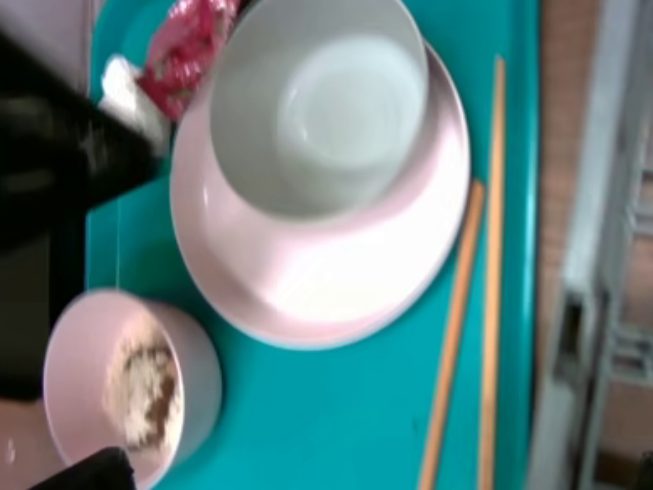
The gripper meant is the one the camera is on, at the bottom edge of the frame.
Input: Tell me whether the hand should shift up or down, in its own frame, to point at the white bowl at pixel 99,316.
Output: down
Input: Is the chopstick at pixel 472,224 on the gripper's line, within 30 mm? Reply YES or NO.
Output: NO
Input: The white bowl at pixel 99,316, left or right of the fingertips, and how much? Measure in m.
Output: left 0.177 m
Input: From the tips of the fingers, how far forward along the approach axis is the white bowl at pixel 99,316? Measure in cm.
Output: approx. 22.7 cm
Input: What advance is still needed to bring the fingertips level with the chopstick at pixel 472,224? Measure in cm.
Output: approx. 18.9 cm
